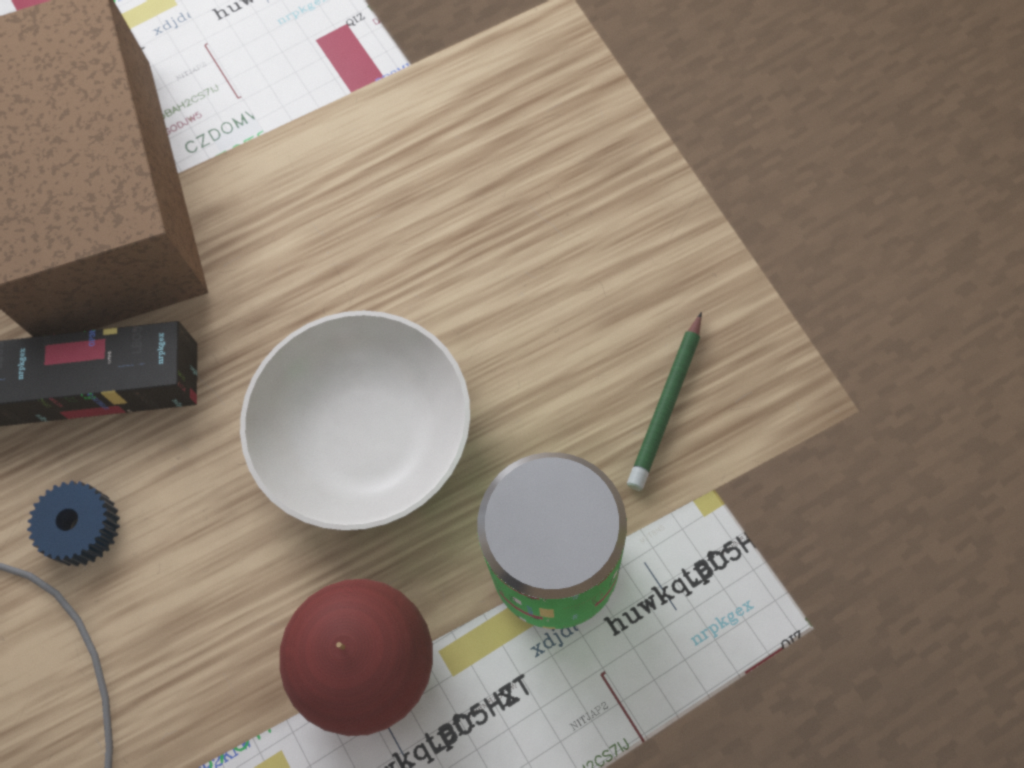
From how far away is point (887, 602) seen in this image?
1313 millimetres

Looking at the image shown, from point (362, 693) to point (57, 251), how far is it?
313 mm

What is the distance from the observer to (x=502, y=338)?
2.255 ft

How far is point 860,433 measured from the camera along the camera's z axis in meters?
1.39

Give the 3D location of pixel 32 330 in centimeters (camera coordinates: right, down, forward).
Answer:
(-30.1, -3.4, 68.1)

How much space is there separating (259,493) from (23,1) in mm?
433

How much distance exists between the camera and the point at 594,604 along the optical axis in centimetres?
57.8

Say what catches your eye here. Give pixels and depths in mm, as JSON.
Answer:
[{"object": "bowl", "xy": [355, 420], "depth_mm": 669}, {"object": "can", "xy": [553, 538], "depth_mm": 529}]

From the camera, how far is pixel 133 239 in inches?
24.91

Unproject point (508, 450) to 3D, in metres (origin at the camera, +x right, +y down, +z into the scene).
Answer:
(-0.002, 0.041, 0.661)

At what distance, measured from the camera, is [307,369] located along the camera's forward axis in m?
0.67

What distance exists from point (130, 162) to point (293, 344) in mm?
146

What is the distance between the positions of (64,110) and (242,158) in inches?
4.72

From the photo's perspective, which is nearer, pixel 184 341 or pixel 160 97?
pixel 184 341

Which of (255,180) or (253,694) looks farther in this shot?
(255,180)

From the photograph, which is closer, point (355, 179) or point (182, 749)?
point (182, 749)

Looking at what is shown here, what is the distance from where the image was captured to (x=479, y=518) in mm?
537

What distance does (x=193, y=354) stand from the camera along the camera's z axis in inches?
26.98
